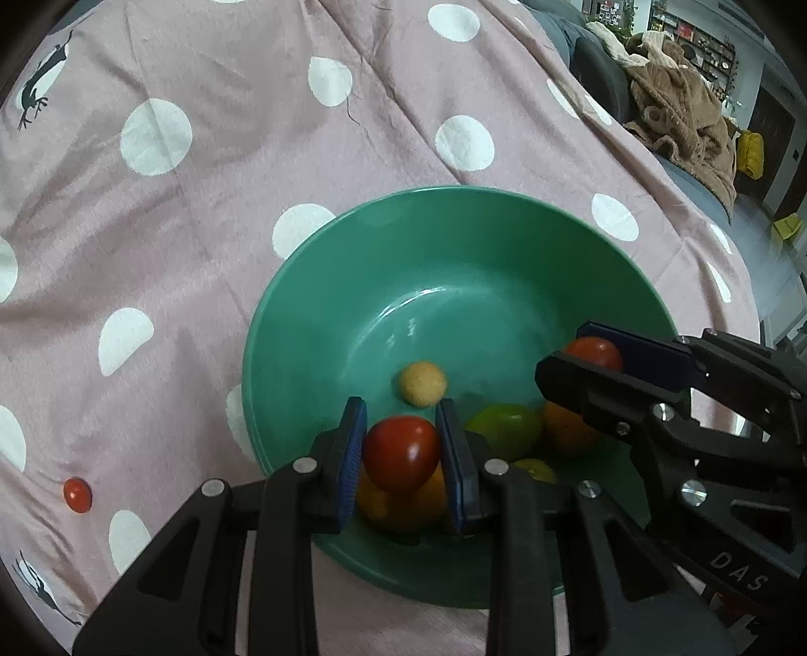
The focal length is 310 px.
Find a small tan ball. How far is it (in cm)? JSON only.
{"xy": [421, 384], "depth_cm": 16.6}
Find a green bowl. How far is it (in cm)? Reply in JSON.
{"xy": [313, 323], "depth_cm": 15.8}
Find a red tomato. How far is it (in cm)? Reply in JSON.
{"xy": [401, 453], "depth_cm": 9.7}
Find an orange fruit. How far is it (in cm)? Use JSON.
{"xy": [399, 507], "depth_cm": 11.6}
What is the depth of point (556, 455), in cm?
15.0
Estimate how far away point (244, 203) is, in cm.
25.0
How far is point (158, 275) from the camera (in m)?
0.21
